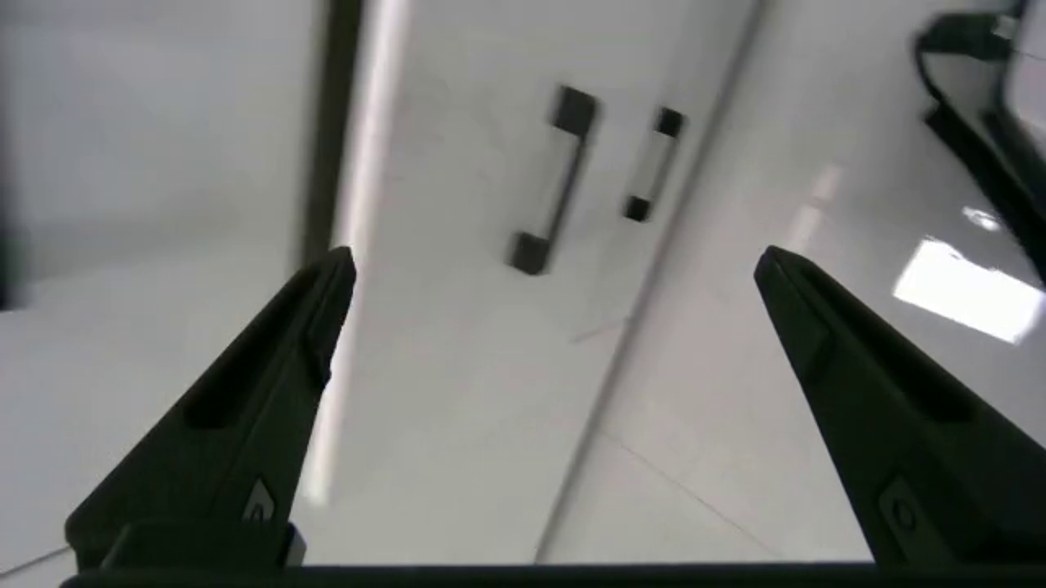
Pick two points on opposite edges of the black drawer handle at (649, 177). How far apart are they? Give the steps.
True span ≈ 8.5 cm
Opposite edges: (635, 219), (674, 111)
Span in the image = sqrt((674 - 635)^2 + (219 - 111)^2) = 115 px
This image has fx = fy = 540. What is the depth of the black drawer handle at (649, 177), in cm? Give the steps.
Depth = focal length * true span / span in the image = 540 * 8.5 / 115 = 39.9 cm
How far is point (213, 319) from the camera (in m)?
0.225
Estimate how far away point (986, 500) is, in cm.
6.9
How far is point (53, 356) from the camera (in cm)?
19.1
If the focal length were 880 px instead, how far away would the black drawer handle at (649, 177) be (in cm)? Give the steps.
Depth = focal length * true span / span in the image = 880 * 8.5 / 115 = 65.0 cm
